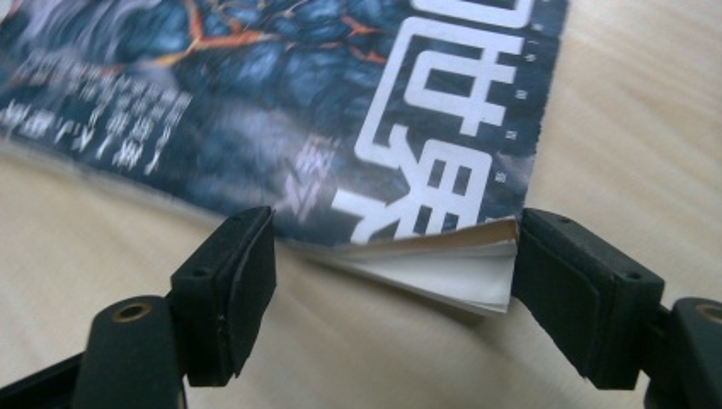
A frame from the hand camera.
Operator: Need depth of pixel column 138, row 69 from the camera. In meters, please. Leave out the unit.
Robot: 0.129
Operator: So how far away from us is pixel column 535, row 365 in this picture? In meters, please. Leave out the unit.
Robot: 0.104
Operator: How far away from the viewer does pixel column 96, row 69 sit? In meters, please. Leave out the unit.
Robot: 0.130
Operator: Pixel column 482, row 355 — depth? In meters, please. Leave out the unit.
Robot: 0.105
